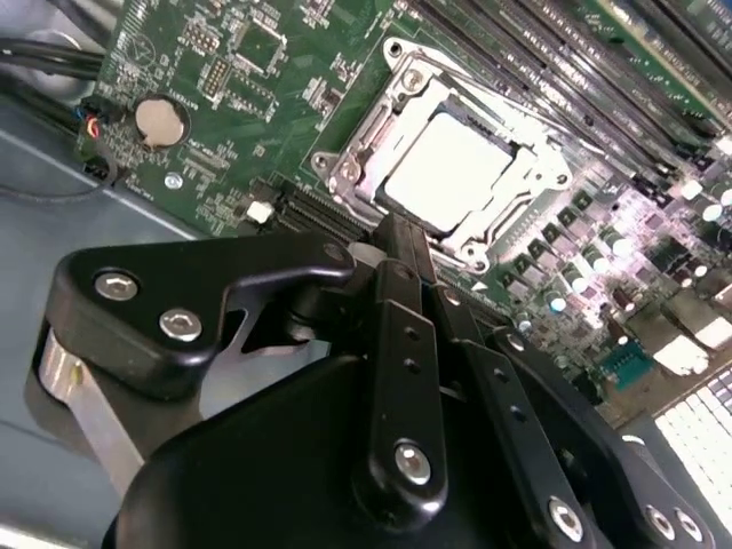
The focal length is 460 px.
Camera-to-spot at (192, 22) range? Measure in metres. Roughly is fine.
0.18 meters
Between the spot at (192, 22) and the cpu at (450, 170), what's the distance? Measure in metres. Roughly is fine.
0.12 meters
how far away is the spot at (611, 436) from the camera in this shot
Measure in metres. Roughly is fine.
0.09 meters
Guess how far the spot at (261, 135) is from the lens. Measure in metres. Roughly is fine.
0.20 meters
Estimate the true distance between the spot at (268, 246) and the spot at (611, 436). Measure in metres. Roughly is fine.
0.08 meters
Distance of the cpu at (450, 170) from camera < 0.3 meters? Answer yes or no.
Yes
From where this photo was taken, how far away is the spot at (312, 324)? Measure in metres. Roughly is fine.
0.11 meters
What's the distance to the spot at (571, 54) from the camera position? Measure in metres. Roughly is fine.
0.18 meters
